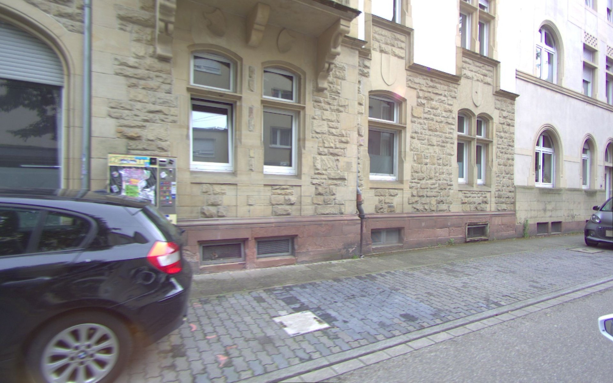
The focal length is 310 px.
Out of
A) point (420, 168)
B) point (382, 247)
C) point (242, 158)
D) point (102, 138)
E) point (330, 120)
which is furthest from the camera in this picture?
point (420, 168)

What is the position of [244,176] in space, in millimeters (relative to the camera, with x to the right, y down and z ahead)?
(-1175, -297, 5695)

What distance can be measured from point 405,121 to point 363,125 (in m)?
1.43

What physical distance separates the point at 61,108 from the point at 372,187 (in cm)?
602

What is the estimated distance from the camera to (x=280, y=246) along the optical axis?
615cm

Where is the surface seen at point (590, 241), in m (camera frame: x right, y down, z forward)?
(8.55, 1.39, 9.54)

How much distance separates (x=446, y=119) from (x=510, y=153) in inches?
135

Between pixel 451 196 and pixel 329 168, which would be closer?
pixel 329 168

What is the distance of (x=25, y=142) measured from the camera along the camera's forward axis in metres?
8.53

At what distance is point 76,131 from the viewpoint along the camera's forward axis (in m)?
4.64

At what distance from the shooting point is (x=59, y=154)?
466 cm

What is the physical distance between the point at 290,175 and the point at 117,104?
314 centimetres

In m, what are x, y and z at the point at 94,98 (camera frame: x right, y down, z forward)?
(-3.10, -1.32, 4.55)

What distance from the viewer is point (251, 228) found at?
568 centimetres

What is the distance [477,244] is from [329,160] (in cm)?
500

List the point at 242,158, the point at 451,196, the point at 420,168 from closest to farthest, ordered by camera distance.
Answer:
the point at 242,158 → the point at 420,168 → the point at 451,196

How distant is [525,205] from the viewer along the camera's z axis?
35.5 feet

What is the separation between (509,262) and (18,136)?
1259 cm

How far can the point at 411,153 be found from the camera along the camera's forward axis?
811cm

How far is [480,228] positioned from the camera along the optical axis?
9.67 meters

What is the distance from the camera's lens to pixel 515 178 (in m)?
10.6

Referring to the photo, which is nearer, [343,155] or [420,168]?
[343,155]

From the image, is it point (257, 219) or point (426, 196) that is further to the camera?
point (426, 196)
